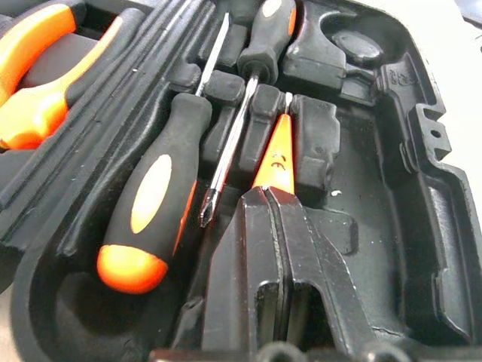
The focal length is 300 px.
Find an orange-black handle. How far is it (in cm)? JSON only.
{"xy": [146, 225], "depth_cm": 8.9}
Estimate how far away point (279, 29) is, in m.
0.174
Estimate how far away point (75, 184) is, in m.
0.092
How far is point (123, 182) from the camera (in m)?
0.104
